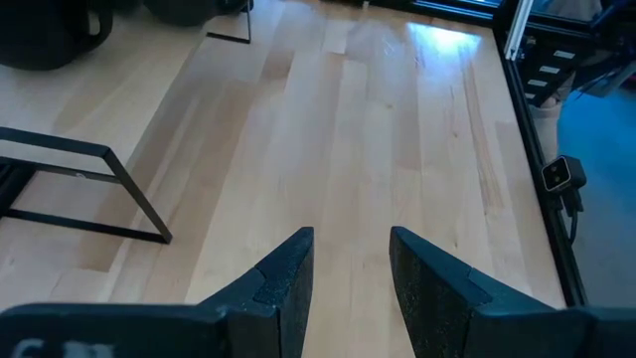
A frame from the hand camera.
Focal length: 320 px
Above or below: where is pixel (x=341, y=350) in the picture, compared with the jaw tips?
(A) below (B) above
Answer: (A) below
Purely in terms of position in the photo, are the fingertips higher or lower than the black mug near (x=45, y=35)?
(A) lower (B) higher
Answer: (A) lower
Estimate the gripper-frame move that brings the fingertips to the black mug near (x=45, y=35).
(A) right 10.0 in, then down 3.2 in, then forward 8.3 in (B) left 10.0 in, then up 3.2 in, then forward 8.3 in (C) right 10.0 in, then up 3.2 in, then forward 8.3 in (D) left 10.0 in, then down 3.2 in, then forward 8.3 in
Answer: (B) left 10.0 in, then up 3.2 in, then forward 8.3 in
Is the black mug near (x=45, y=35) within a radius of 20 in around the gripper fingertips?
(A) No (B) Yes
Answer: (B) Yes
